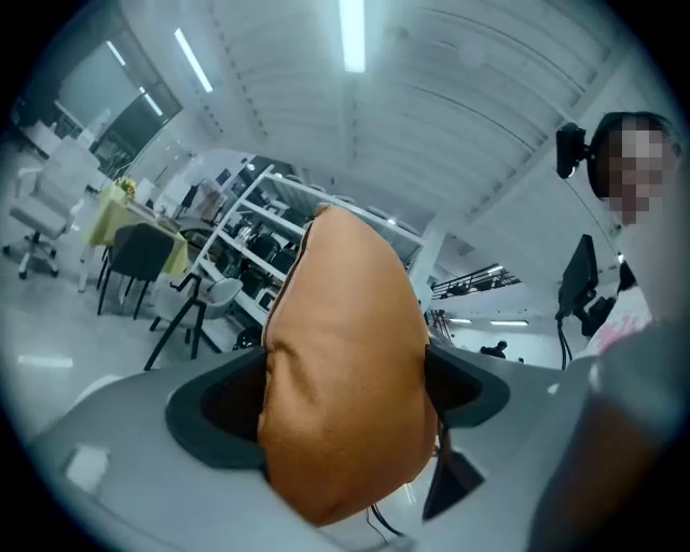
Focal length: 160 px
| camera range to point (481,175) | 1.31 m |
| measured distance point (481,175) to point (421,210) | 0.89 m |
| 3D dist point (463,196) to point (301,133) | 2.50 m |
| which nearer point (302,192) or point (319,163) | point (302,192) |
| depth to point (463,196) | 1.70 m |
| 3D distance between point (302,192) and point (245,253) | 0.85 m |
